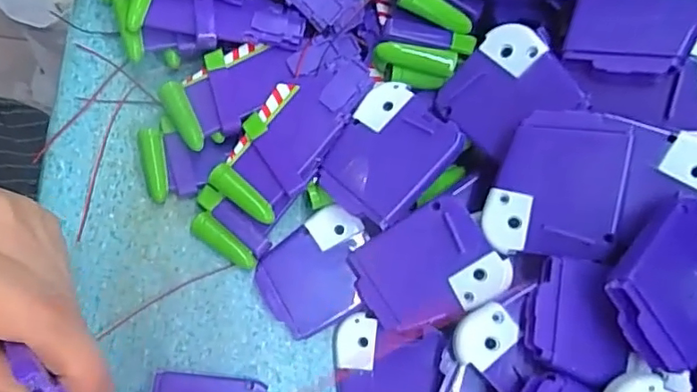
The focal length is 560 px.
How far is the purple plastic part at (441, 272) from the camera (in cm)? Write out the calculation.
Opposite edges: (368, 310), (484, 235)
Actual size: about 6.5 cm
Size in the image = sqrt((484 - 368)^2 + (310 - 235)^2) = 138 px
Depth = focal length * actual size / size in the image = 560 * 6.5 / 138 = 26.4 cm
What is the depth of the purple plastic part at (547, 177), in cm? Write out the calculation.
Opposite edges: (485, 200), (623, 199)
Actual size: about 5.9 cm
Size in the image = sqrt((623 - 485)^2 + (200 - 199)^2) = 138 px
Depth = focal length * actual size / size in the image = 560 * 5.9 / 138 = 23.9 cm
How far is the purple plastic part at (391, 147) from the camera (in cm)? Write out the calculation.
Opposite edges: (428, 99), (332, 201)
Actual size: about 6.6 cm
Size in the image = sqrt((428 - 332)^2 + (201 - 99)^2) = 140 px
Depth = focal length * actual size / size in the image = 560 * 6.6 / 140 = 26.4 cm
